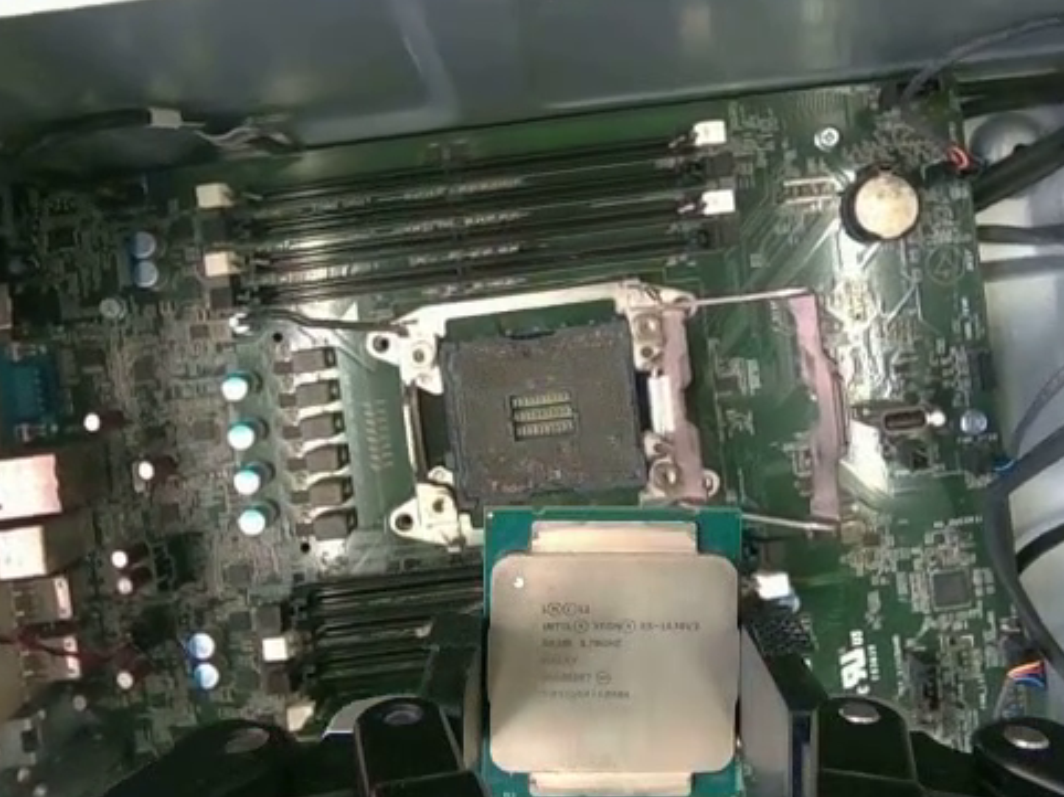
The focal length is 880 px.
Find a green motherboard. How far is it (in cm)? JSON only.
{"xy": [166, 347], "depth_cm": 27.4}
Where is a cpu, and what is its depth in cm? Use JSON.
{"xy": [614, 667], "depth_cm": 14.5}
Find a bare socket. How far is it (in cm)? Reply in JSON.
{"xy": [541, 413], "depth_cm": 27.2}
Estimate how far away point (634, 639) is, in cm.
14.4
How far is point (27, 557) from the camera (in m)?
0.24
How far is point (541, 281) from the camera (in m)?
0.27
